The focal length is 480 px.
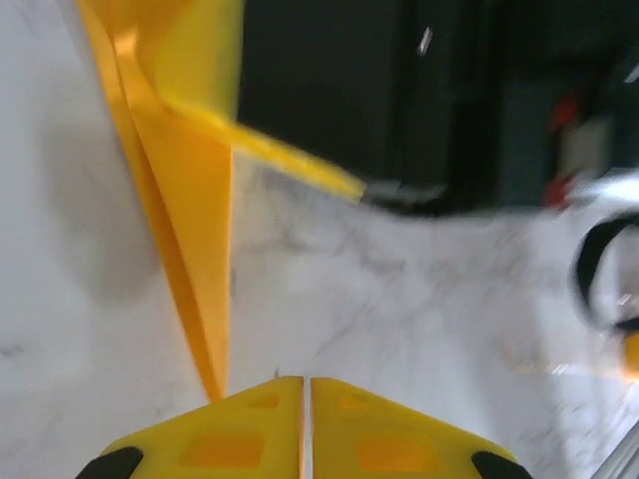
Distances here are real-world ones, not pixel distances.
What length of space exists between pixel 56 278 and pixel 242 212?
58 mm

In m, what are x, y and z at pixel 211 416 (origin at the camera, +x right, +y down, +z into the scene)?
(-0.017, 0.027, 0.072)

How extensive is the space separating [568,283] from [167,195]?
1.009ft

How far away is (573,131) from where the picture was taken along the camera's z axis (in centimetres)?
8.2

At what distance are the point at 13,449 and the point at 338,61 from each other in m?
0.116

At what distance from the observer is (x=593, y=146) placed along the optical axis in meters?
0.080

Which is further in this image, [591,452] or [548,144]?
[591,452]

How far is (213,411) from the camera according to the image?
0.242 ft

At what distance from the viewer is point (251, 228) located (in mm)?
155

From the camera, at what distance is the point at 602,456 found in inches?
15.87

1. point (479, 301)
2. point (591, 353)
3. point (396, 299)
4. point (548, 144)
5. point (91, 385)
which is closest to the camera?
point (548, 144)

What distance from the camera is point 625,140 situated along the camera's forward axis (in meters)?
0.079

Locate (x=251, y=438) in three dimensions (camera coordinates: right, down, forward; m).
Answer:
(-0.010, 0.030, 0.069)

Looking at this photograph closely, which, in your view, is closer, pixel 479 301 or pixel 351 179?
pixel 351 179

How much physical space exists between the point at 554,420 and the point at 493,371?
10.5 cm

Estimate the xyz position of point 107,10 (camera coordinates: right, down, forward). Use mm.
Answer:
(-55, -59, 122)

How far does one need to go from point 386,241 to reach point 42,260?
0.431 feet

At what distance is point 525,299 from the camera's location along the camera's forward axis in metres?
0.295

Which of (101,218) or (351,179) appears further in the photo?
(101,218)

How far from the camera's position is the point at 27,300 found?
0.110m

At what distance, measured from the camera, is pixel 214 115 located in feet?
0.330

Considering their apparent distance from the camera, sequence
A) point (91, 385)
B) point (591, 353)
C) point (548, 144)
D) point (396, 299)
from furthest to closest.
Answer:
point (591, 353) > point (396, 299) > point (91, 385) > point (548, 144)

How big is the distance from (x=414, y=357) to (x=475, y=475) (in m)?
0.162
